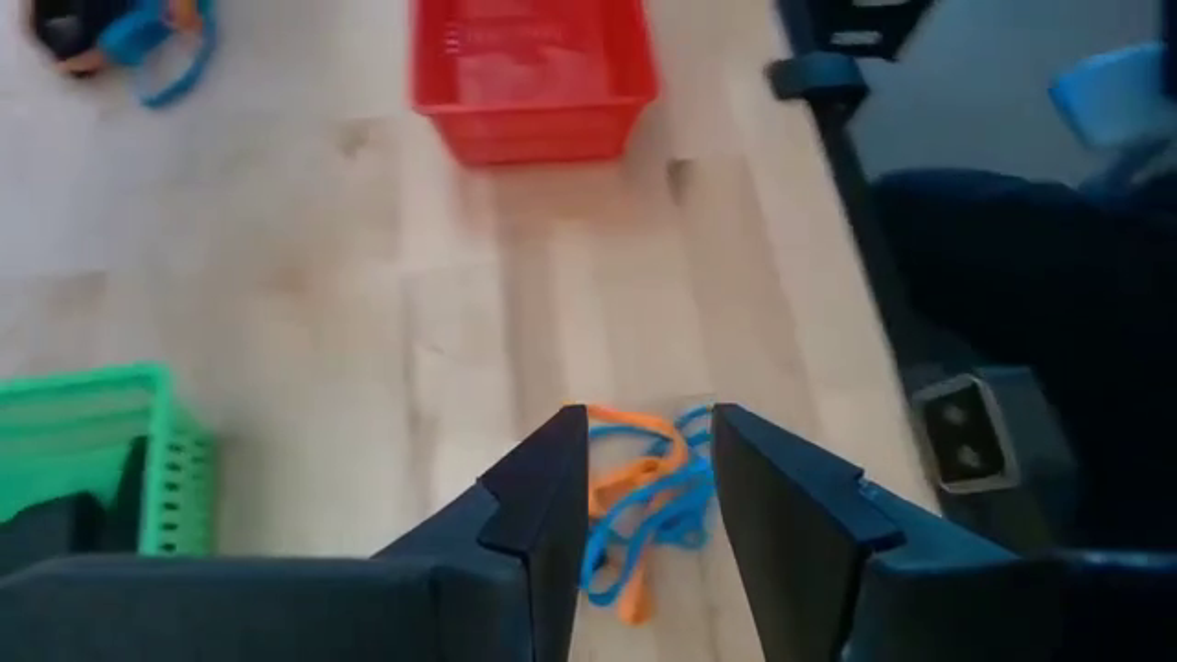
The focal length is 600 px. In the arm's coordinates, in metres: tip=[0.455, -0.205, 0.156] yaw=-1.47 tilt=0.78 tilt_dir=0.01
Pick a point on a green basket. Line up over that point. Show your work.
Green basket: pixel (76, 416)
Going straight down, the gripper lands at: (586, 534)
Gap right in the picture ≈ -0.193 m
Gap up in the picture ≈ 0.035 m
Picture right, in the arm's axes = (cos(yaw), sin(yaw)) = (cos(-1.47), sin(-1.47)) = (0.101, -0.995)
Picture up, in the arm's axes = (-sin(yaw), cos(yaw)) = (0.995, 0.101)
Move = gap right · picture right + gap up · picture up = -0.193 · (0.101, -0.995) + 0.035 · (0.995, 0.101) = (0.015, 0.196) m
Goal = tip + move = (0.455, -0.205) + (0.015, 0.196) = (0.470, -0.009) m
Distance to move = √(0.015² + 0.196²) = 0.197 m
Lined up already (within 0.02 m)? 0.197 ≥ 0.02, so no
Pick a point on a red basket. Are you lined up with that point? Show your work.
Red basket: pixel (534, 67)
Going straight down, the gripper lands at: (586, 534)
Gap right in the picture ≈ -0.033 m
Gap up in the picture ≈ 0.254 m
Picture right, in the arm's axes = (cos(yaw), sin(yaw)) = (cos(-1.47), sin(-1.47)) = (0.101, -0.995)
Picture up, in the arm's axes = (-sin(yaw), cos(yaw)) = (0.995, 0.101)
Move = gap right · picture right + gap up · picture up = -0.033 · (0.101, -0.995) + 0.254 · (0.995, 0.101) = (0.249, 0.058) m
Goal = tip + move = (0.455, -0.205) + (0.249, 0.058) = (0.704, -0.147) m
Distance to move = √(0.249² + 0.058²) = 0.256 m
Lined up (within 0.02 m)? 0.256 ≥ 0.02, so no
